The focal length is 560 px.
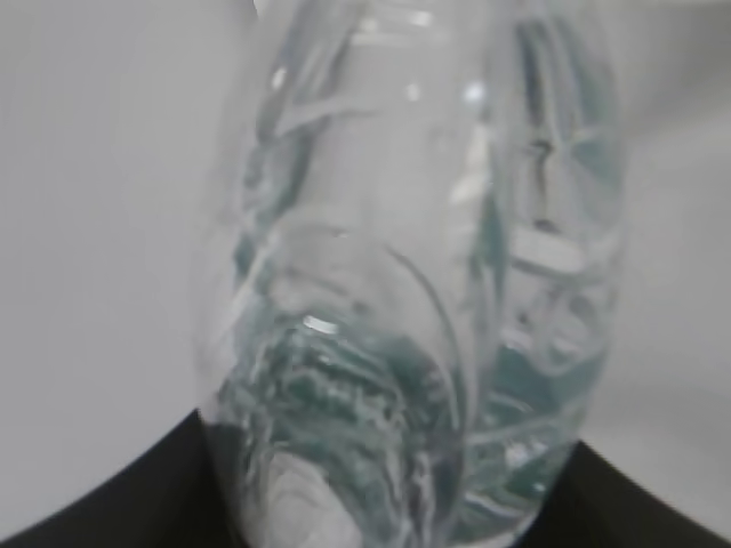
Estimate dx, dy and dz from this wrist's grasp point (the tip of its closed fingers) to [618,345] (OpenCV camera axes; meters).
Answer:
(0.114, 0.008, 0.143)

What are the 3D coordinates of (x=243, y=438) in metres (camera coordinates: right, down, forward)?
(-0.020, 0.029, 0.091)

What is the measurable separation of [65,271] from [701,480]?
0.324 m

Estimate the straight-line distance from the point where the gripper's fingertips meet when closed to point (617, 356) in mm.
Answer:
185

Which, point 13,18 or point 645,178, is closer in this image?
point 645,178

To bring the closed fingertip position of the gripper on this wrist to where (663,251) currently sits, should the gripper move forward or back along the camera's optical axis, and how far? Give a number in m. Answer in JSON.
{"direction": "forward", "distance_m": 0.115}

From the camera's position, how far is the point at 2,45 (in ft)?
1.024

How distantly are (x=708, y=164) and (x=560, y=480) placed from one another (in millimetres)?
177

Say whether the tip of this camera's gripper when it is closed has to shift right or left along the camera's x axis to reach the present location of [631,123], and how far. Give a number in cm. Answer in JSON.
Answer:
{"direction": "right", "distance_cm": 10.6}

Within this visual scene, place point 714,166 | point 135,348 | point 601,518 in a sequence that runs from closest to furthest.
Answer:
point 601,518 < point 714,166 < point 135,348

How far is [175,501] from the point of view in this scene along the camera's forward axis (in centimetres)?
7.3

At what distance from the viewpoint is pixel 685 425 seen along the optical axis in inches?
9.68

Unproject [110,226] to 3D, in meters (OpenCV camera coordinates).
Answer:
(-0.137, -0.017, 0.298)

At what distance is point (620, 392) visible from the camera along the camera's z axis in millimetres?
269

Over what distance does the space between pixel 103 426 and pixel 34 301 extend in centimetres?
7.6

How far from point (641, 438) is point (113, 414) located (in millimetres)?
264

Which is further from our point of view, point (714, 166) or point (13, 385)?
point (13, 385)

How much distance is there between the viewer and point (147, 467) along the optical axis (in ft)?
0.266

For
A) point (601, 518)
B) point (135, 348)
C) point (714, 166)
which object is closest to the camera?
point (601, 518)

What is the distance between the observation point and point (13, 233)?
0.306 meters

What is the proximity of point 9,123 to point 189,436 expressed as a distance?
29.4cm

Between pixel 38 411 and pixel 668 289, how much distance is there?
31.7cm

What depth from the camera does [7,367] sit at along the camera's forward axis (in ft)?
1.002

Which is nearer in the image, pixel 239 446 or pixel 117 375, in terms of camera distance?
pixel 239 446

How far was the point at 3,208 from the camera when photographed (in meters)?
0.307

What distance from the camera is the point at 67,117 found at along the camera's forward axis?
30.4 centimetres

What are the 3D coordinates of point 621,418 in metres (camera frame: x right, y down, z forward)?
(0.122, 0.077, 0.273)
